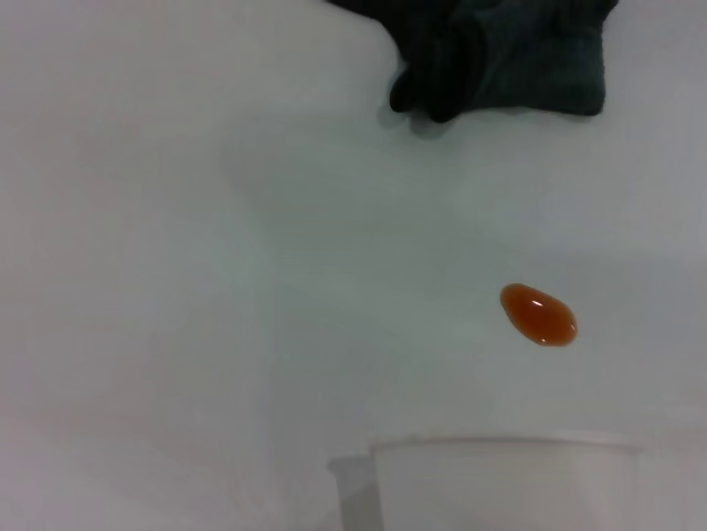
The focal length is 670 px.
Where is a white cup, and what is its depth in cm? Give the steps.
Pixel: (563, 481)
Opposite edges: (379, 482), (636, 482)
Apparent size = 636 - 379 = 257 px
Physical size ≈ 8.7 cm
Distance from the camera = focal length × physical size / apparent size = 670 × 8.7 / 257 = 22.7 cm
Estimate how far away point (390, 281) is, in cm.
26.2
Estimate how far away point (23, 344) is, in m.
0.24
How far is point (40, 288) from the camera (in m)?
0.25
